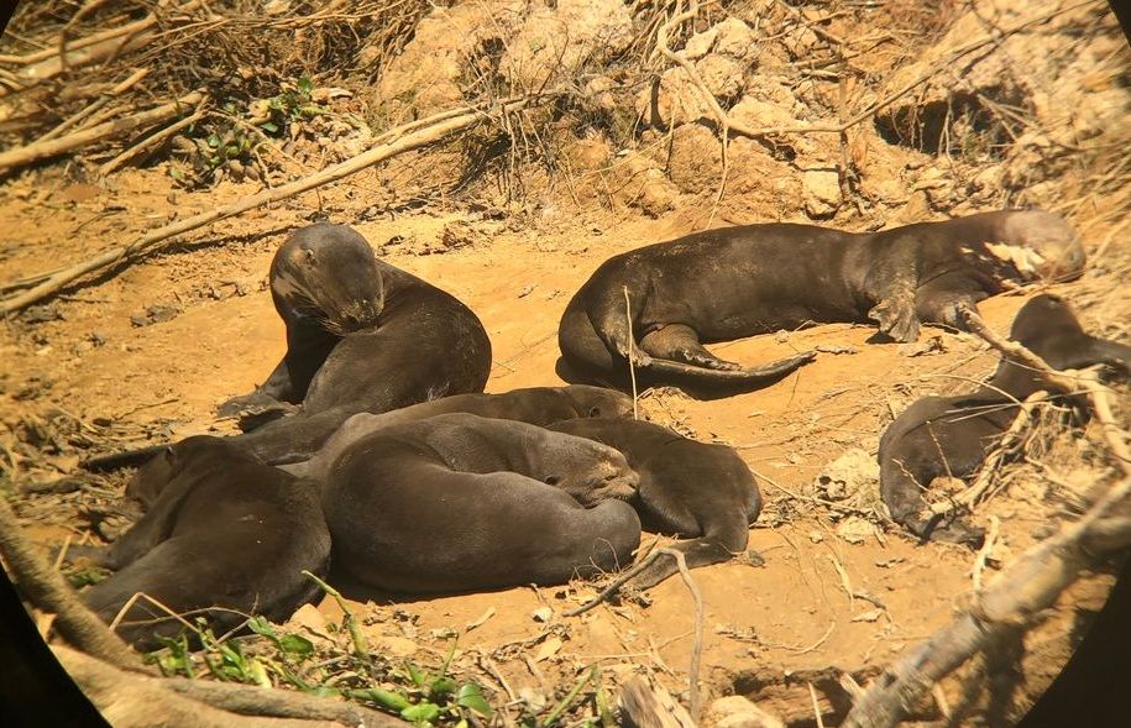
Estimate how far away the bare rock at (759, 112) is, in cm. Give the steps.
Edges: (732, 107), (796, 124)
Actual span ≈ 35.7 cm
Span in pixels = √((796 − 732)² + (124 − 107)²) = 66 px
Focal length ≈ 1110 px
Depth = focal length × actual span / span in pixels = 1110 × 35.7 / 66 = 600.4 cm
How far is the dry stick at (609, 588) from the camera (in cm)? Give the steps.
Edges: (564, 617), (660, 542)
Actual span ≈ 37.1 cm
Span in pixels = √((660 − 564)² + (617 − 542)²) = 122 px
Depth = focal length × actual span / span in pixels = 1110 × 37.1 / 122 = 337.5 cm
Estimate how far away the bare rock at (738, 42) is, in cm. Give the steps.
Edges: (713, 49), (758, 49)
Actual span ≈ 24.8 cm
Span in pixels = 758 − 713 = 45 px
Depth = focal length × actual span / span in pixels = 1110 × 24.8 / 45 = 611.7 cm
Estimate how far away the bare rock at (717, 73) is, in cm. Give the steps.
Edges: (697, 71), (746, 72)
Actual span ≈ 27.0 cm
Span in pixels = √((746 − 697)² + (72 − 71)²) = 49 px
Depth = focal length × actual span / span in pixels = 1110 × 27.0 / 49 = 611.6 cm
